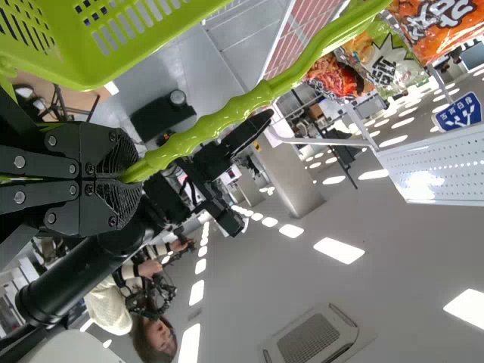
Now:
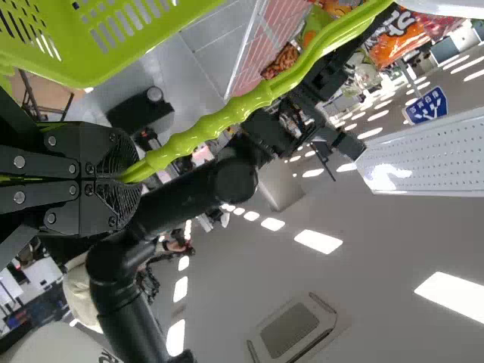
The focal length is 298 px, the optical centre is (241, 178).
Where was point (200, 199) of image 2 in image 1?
moved
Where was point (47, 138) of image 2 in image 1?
on the gripper
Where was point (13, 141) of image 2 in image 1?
on the gripper
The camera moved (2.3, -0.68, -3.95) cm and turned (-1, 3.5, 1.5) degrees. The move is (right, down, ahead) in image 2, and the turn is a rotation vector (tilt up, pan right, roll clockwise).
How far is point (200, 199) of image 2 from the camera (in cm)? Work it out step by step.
Same point in image 1: it moved, so can't triangulate
Depth by eye: about 46.9 cm
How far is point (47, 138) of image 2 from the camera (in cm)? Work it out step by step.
Same point in image 1: it moves with the camera, so can't triangulate
Depth by eye: about 13.7 cm
